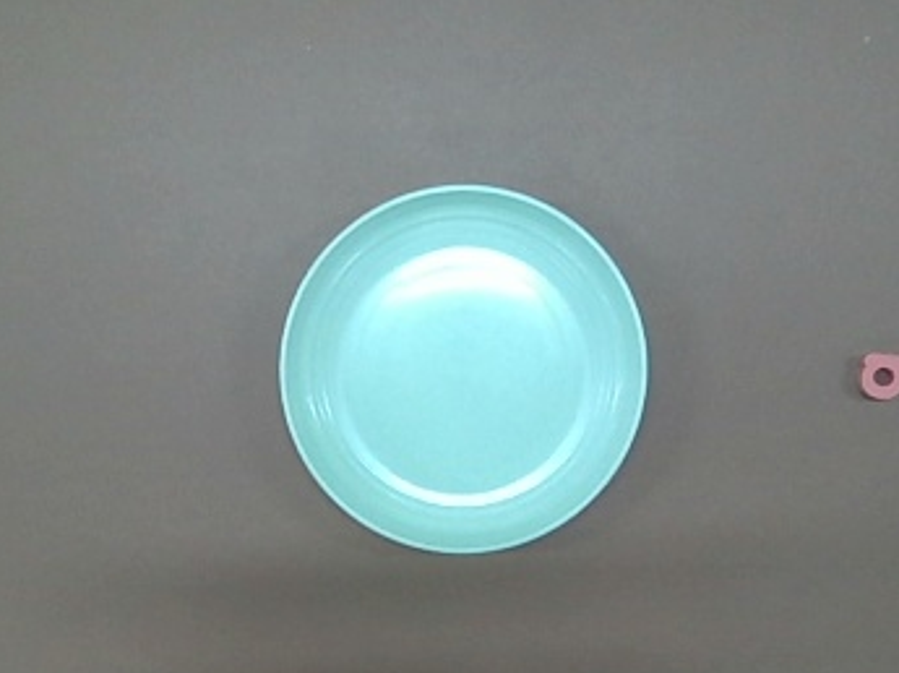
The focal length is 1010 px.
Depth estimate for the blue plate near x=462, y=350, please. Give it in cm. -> 56
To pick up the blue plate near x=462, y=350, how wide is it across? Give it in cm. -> 20
